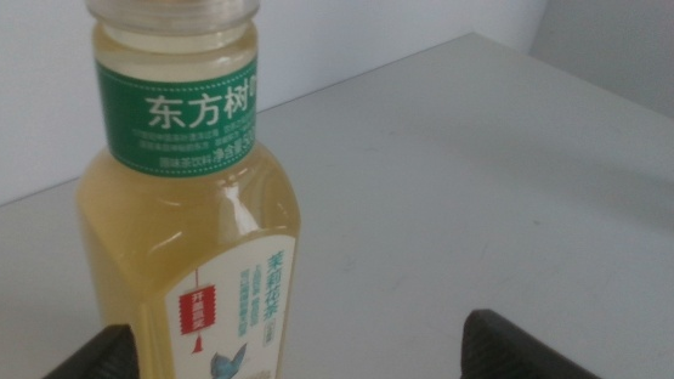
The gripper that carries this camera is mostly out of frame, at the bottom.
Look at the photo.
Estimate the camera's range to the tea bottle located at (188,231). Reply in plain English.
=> The depth is 14.1 centimetres.
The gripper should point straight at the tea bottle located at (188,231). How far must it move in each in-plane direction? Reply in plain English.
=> It needs 2.9 centimetres to the left and 1.8 centimetres up.
